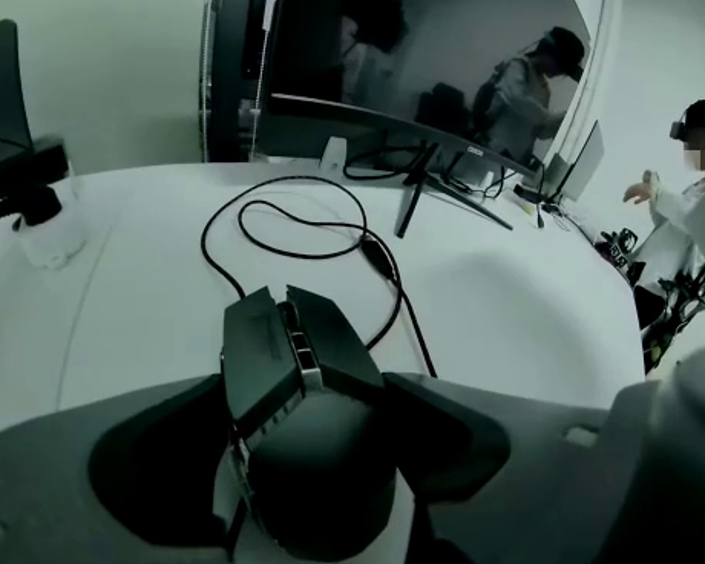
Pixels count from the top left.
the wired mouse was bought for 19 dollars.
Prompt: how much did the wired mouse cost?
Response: it cost 19 dollars.

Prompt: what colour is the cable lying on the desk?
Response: the cable is black.

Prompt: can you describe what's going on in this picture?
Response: a dark wired mouse is up close in front of the camera, over a pale desk with its cable looped behind it. a monitor on a stand sits at the back, with a person reflected in its dark screen. someone wearing a dark cap and light clothing is partly visible at the right edge.

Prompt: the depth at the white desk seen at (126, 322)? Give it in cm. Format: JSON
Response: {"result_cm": 9.8}

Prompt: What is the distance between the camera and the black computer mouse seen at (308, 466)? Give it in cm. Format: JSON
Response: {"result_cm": 7.4}

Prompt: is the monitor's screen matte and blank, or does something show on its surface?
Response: it has a glossy look, with a reflection of a person in a cap showing on it.

